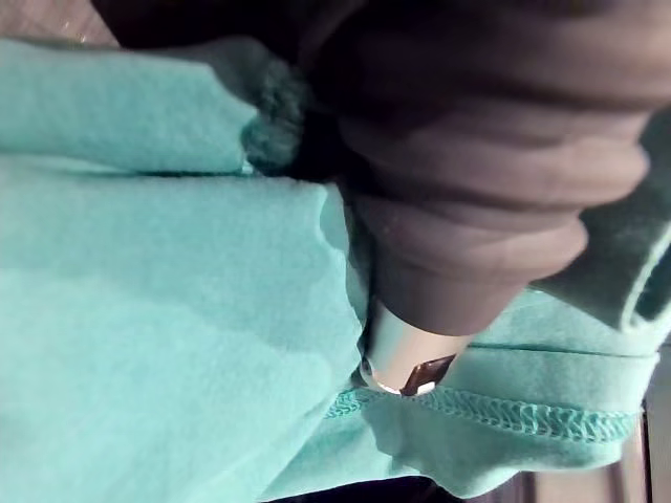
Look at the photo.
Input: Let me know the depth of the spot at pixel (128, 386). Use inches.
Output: ~2.3 in
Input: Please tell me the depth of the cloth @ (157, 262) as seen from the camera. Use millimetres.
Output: ~59 mm
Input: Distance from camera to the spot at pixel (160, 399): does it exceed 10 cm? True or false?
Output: False
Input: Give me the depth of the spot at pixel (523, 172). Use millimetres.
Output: ~57 mm
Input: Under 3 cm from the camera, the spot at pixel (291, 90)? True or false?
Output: False
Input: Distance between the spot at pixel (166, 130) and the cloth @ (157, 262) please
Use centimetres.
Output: ~2.5 cm
